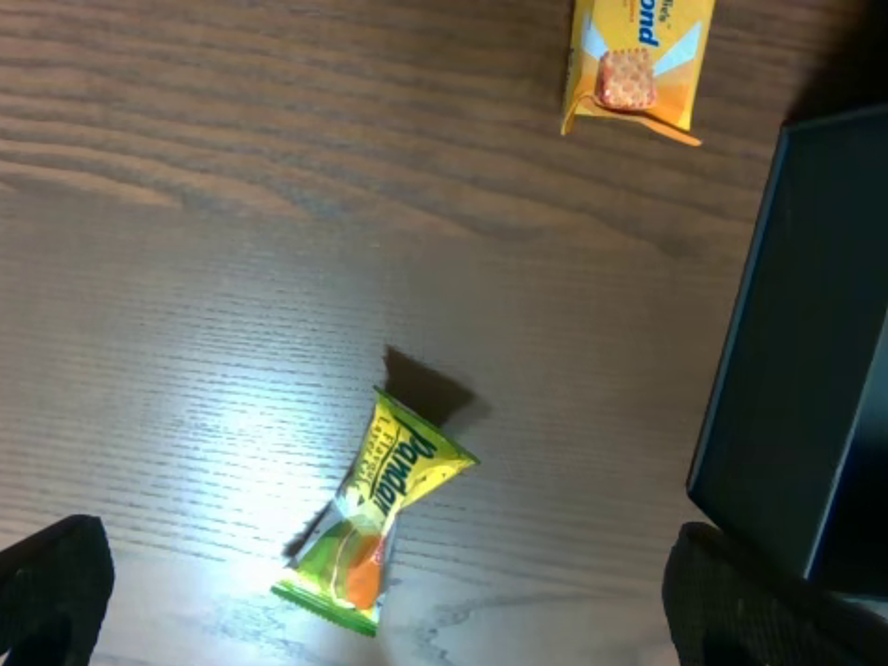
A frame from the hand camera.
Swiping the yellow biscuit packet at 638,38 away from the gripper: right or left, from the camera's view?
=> right
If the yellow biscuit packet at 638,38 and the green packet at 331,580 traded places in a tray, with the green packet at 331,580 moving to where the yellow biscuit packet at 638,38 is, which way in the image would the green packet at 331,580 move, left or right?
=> right
